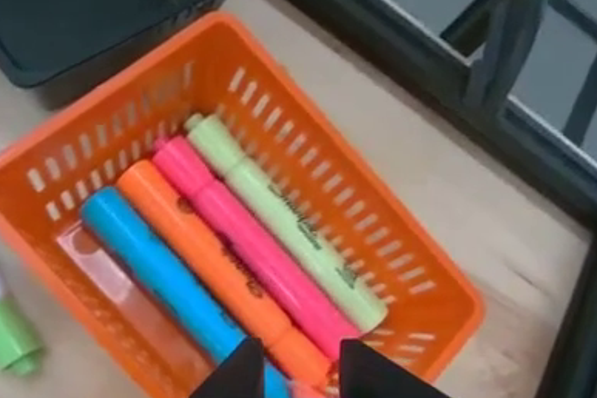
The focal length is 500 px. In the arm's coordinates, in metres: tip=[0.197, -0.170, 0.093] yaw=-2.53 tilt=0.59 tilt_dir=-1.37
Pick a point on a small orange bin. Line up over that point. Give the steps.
Small orange bin: at (219, 283)
Spot straight below the gripper: (210, 356)
Error right in the picture ≈ 0.000 m
Error up in the picture ≈ 0.029 m
Picture right, in the arm's axes = (cos(yaw), sin(yaw)) = (cos(-2.53), sin(-2.53)) = (-0.819, -0.574)
Picture up, in the arm's axes = (-sin(yaw), cos(yaw)) = (0.574, -0.819)
Move = error right × picture right + error up × picture up = 0.000 × (-0.819, -0.574) + 0.029 × (0.574, -0.819) = (0.017, -0.024) m
Target = tip + move = (0.197, -0.170) + (0.017, -0.024) = (0.214, -0.194) m
Length of the move = √(0.017² + (-0.024)²) = 0.029 m
Lined up to begin with (within 0.02 m)? 0.029 ≥ 0.02, so no
